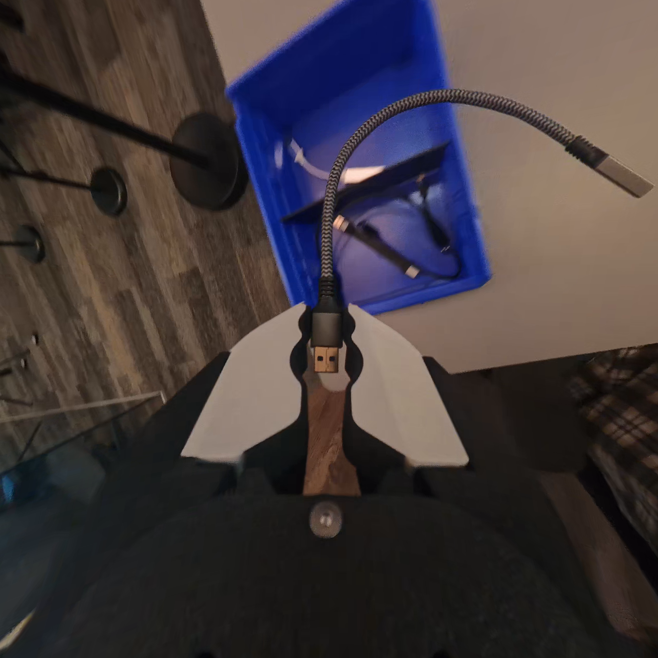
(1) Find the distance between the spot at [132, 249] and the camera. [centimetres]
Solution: 155.7 cm from the camera.
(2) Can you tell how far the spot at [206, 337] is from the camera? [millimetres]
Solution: It's about 1533 mm away.
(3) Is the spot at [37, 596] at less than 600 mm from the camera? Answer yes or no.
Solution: no
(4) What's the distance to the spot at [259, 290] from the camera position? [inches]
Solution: Somewhere near 52.8 in.
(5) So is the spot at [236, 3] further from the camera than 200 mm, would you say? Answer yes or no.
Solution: yes
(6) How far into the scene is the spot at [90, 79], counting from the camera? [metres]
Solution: That's 1.367 m.
